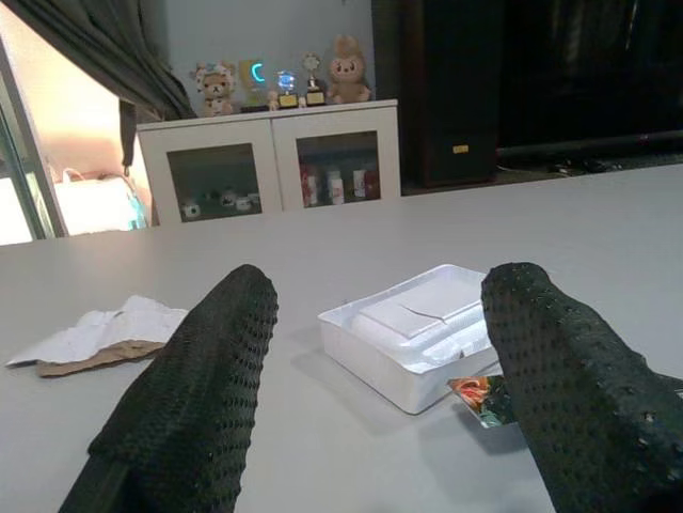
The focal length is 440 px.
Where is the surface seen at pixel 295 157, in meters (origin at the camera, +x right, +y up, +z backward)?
(-0.128, 0.258, -1.115)

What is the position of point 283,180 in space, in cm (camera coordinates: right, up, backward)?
(-16.0, 20.3, -113.0)

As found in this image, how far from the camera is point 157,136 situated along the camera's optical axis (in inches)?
40.43

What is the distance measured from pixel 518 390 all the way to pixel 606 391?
0.089ft

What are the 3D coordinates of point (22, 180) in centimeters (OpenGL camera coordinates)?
(-96.8, 23.3, -128.1)

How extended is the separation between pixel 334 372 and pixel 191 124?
91.7cm

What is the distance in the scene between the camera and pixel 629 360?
6.4 cm

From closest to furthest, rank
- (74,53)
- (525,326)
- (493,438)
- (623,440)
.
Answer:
(623,440), (525,326), (493,438), (74,53)

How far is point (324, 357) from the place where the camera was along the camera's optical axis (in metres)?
0.312

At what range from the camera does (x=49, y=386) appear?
1.029 ft

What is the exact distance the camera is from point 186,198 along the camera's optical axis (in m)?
1.121

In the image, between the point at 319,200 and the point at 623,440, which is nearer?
the point at 623,440

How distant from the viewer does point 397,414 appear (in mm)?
250

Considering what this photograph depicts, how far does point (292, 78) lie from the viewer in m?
1.265

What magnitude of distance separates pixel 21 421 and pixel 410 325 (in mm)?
265

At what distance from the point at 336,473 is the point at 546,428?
6.51 inches

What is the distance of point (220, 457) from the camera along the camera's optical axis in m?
0.066

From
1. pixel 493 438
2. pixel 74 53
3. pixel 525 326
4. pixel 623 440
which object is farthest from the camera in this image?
pixel 74 53

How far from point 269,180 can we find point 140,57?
0.515 metres

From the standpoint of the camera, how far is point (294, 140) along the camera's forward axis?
1097mm

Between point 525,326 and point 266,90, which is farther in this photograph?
point 266,90

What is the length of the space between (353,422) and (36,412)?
21.6 cm
